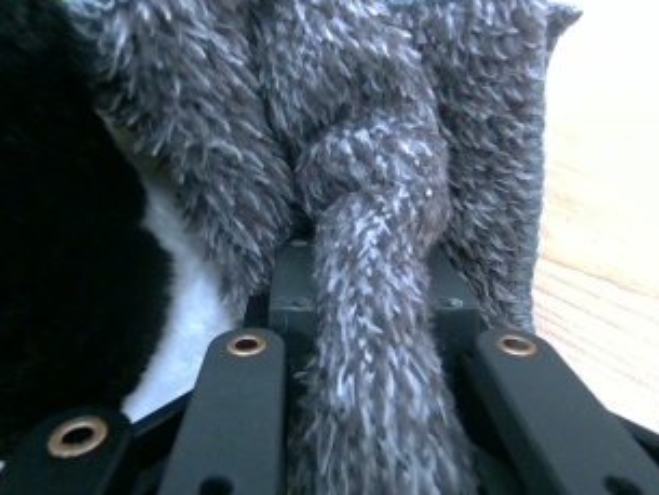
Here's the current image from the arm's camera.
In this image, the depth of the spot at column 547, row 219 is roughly 17.6 centimeters.
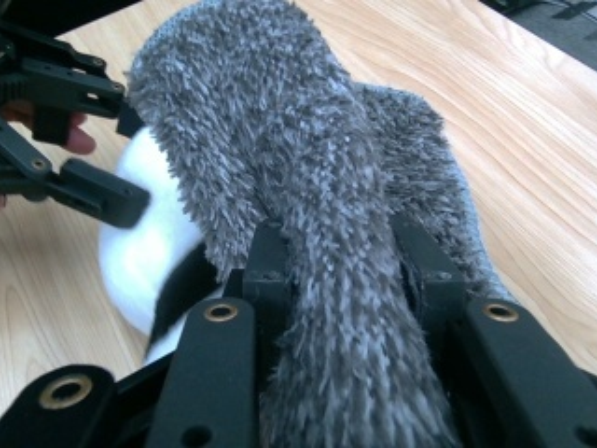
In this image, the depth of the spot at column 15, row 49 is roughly 21.3 centimeters.
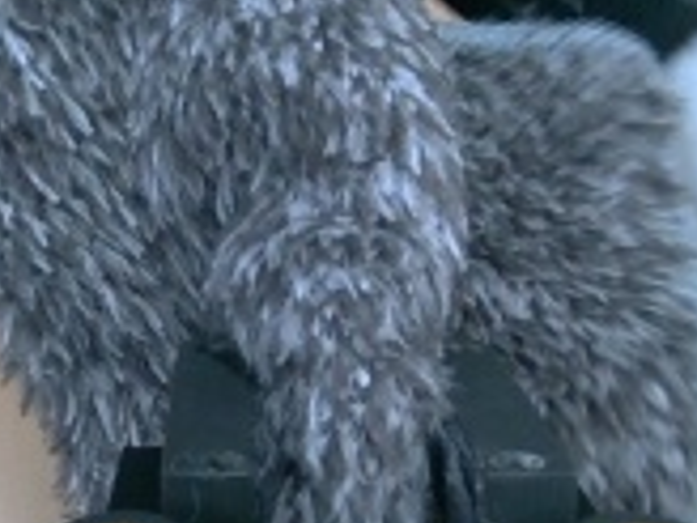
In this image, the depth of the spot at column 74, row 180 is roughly 9.9 centimeters.
